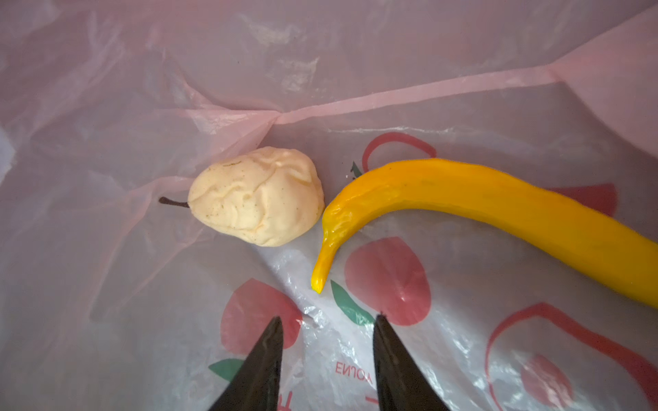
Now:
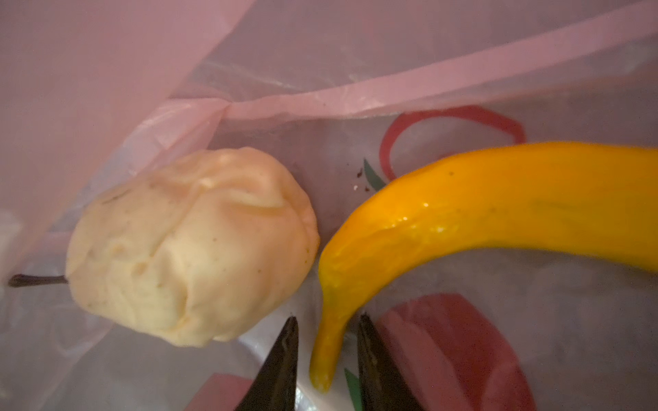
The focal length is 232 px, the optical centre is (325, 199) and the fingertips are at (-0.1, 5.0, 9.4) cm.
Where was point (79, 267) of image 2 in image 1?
[201, 196]
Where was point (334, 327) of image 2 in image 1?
[328, 252]
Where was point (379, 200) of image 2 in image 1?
[357, 181]
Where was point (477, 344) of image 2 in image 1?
[405, 263]
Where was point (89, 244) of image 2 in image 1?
[210, 184]
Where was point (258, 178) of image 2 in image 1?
[302, 166]
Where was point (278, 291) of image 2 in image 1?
[302, 223]
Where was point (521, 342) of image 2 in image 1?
[426, 261]
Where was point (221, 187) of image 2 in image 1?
[286, 167]
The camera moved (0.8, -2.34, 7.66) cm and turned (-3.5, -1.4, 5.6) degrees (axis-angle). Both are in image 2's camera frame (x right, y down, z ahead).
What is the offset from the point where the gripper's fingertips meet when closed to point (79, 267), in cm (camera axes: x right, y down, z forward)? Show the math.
Same point in image 1: (201, 196)
Lens distortion: small
Corrected for the turn = (201, 196) rotated by (3.5, 1.4, -5.6) degrees = (208, 194)
Parallax in x = 208 - 79 = 129 px
Pixels from centre = 208 - 325 = -117 px
Depth = (focal length * move right - pixels from centre * move ahead) / parallax = (232 * 0.8 - (-117) * 7.66) / 129 = (185.6 - (-896.22)) / 129 = 1081.82 / 129 = 8.4 cm
Right of the camera ≈ -8.9 cm
Down from the camera ≈ 2.3 cm
Offset = (right, down, depth) - fingertips = (-8.9, 2.3, 8.4) - (-0.1, 5.0, 9.4) = (-8.8, -2.7, -1.0) cm
If I closed now, would that point be between the fingertips? no
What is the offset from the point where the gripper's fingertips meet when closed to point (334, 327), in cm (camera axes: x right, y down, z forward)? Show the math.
Same point in image 1: (328, 252)
Lens distortion: small
Corrected for the turn = (328, 252) rotated by (3.5, 1.4, -5.6) degrees = (338, 237)
Parallax in y = 237 - 327 = -90 px
Pixels from centre = 237 - 199 = 38 px
Depth = (focal length * move down - pixels from centre * move ahead) / parallax = (232 * (-2.34) - 38 * 7.66) / (-90) = (-542.88 - 291.08) / (-90) = -833.96 / (-90) = 9.3 cm
Right of the camera ≈ 0.4 cm
Down from the camera ≈ 4.8 cm
Offset = (right, down, depth) - fingertips = (0.4, 4.8, 9.3) - (-0.1, 5.0, 9.4) = (0.5, -0.2, -0.1) cm
If I closed now, would that point be between the fingertips? yes
